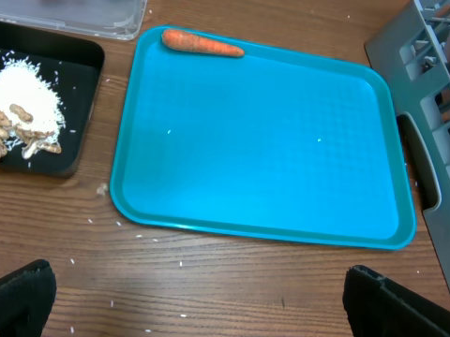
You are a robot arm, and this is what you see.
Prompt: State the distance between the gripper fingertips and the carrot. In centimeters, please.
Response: 40.9 cm.

